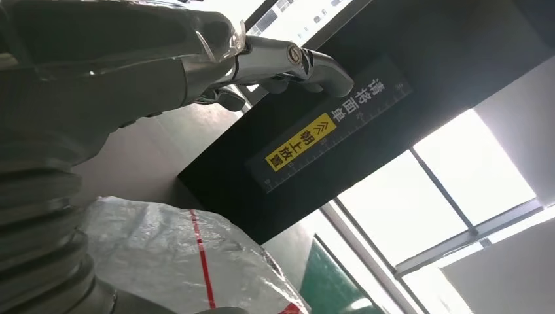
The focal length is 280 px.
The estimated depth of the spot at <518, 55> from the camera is 17.9 centimeters.
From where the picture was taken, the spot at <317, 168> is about 23.8 centimeters away.
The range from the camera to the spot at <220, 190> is 27.3 centimeters.
